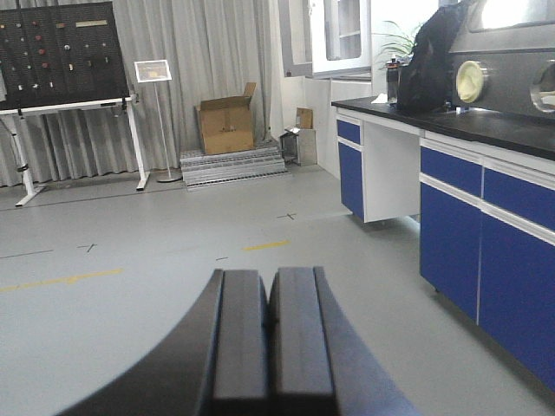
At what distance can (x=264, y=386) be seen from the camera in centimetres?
7.5

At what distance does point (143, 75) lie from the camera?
3895 millimetres

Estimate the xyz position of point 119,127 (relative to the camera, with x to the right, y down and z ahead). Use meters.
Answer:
(-1.531, -0.630, 4.440)

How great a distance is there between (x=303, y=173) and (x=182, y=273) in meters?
2.003

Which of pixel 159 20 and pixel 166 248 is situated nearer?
pixel 166 248

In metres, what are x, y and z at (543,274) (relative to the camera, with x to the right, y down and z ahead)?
(0.743, 0.231, 1.162)

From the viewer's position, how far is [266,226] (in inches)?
109.51

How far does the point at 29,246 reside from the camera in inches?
111.72

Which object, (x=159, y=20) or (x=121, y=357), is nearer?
(x=121, y=357)

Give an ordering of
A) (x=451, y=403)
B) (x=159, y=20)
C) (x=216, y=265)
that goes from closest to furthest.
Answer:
(x=451, y=403) < (x=216, y=265) < (x=159, y=20)

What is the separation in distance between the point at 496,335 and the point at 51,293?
1.985 meters

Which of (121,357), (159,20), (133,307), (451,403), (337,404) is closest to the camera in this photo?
(337,404)

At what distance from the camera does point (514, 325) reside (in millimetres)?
1311

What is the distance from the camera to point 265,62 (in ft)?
14.906

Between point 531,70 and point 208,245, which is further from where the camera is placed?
point 208,245

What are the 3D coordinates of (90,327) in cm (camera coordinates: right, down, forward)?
(-75.5, 59.2, 184.1)

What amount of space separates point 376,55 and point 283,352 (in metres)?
2.802

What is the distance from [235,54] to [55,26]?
1.688m

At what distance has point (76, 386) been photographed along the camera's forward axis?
149.6cm

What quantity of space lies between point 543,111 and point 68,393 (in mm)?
1754

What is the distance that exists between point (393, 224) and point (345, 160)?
483 mm

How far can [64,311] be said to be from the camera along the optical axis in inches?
78.14

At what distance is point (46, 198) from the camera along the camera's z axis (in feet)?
13.043
